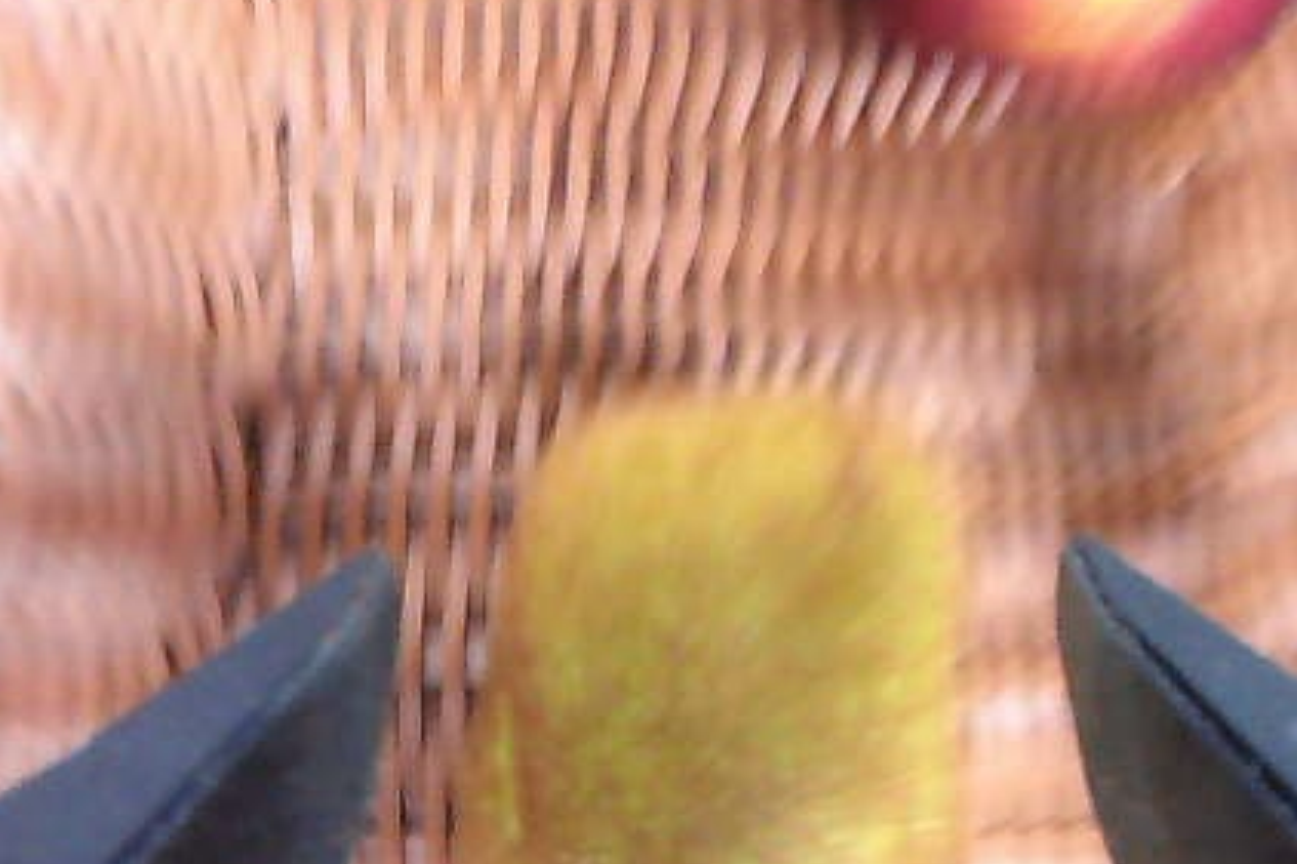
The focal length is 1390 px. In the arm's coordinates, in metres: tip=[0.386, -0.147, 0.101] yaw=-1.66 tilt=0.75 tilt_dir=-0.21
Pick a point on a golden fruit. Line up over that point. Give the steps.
Golden fruit: pixel (717, 693)
Spot straight below the gripper: (723, 615)
Error right in the image ~ 0.000 m
Error up in the image ~ -0.007 m
Image right, in the arm's axes = (cos(yaw), sin(yaw)) = (cos(-1.66), sin(-1.66)) = (-0.089, -0.996)
Image up, in the arm's axes = (-sin(yaw), cos(yaw)) = (0.996, -0.089)
Move = error right * image right + error up * image up = 0.000 * (-0.089, -0.996) + (-0.007) * (0.996, -0.089) = (-0.007, 0.001) m
New position = tip + move = (0.386, -0.147) + (-0.007, 0.001) = (0.379, -0.146) m
Length of the move = sqrt((-0.007)**2 + 0.001**2) = 0.007 m
Lined up before moving (within 0.02 m)? 0.007 < 0.02, so yes
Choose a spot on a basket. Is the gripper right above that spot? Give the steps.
Basket: pixel (99, 284)
Spot straight below the gripper: (723, 615)
Error right in the image ~ -0.071 m
Error up in the image ~ 0.039 m
Image right, in the arm's axes = (cos(yaw), sin(yaw)) = (cos(-1.66), sin(-1.66)) = (-0.089, -0.996)
Image up, in the arm's axes = (-sin(yaw), cos(yaw)) = (0.996, -0.089)
Move = error right * image right + error up * image up = -0.071 * (-0.089, -0.996) + 0.039 * (0.996, -0.089) = (0.045, 0.067) m
New position = tip + move = (0.386, -0.147) + (0.045, 0.067) = (0.431, -0.080) m
Length of the move = sqrt(0.045**2 + 0.067**2) = 0.081 m
Lined up (within 0.02 m)? 0.081 >= 0.02, so no
